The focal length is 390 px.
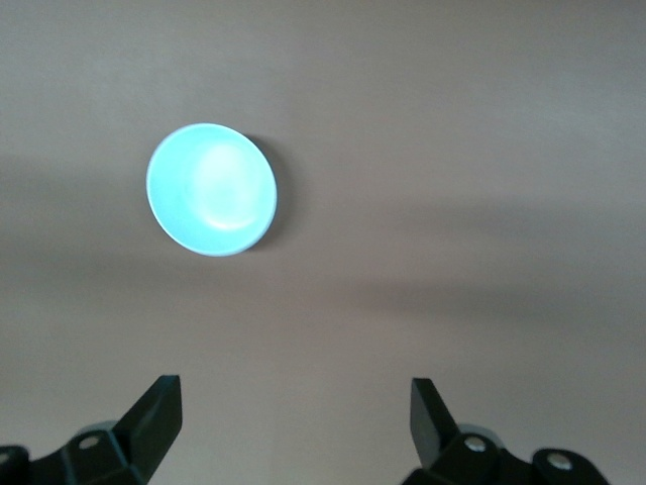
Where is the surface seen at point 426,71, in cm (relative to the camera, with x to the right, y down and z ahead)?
(9.3, -15.9, 35.8)

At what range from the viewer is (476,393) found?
43.7 cm

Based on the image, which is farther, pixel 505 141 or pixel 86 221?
pixel 86 221

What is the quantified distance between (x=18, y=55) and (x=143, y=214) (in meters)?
0.188

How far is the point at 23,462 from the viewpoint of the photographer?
102 millimetres

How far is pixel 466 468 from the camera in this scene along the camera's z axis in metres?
0.095

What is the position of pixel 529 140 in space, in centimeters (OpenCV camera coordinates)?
(19.3, -9.8, 36.7)

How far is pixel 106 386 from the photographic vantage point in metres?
0.465

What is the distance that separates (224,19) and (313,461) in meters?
0.492

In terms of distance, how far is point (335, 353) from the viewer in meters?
0.434

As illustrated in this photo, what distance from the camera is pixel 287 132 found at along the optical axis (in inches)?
14.94

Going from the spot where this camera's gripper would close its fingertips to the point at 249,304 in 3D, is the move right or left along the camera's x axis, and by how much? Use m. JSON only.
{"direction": "left", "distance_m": 0.072}

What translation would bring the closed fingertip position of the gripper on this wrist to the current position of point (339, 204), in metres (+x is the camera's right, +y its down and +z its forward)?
(0.025, -0.099, 0.230)

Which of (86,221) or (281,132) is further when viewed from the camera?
(86,221)

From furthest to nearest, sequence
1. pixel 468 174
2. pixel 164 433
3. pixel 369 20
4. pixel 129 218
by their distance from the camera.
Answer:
pixel 129 218
pixel 468 174
pixel 369 20
pixel 164 433

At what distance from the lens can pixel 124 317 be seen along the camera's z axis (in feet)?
1.444

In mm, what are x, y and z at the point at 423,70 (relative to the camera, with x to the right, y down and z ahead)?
(90, -160, 358)

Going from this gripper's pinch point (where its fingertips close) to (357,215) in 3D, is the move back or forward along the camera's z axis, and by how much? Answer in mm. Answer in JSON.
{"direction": "forward", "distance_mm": 231}

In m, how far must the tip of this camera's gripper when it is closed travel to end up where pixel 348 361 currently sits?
0.284

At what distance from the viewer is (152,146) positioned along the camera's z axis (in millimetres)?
390

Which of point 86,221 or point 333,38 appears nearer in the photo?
point 333,38

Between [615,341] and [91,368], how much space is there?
59.0 cm

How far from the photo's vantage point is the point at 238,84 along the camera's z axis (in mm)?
371

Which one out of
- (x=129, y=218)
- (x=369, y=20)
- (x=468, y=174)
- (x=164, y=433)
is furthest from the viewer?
(x=129, y=218)

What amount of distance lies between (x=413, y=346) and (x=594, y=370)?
0.650 ft

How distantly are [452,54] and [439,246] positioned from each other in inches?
7.10

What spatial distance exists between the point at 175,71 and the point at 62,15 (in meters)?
0.115
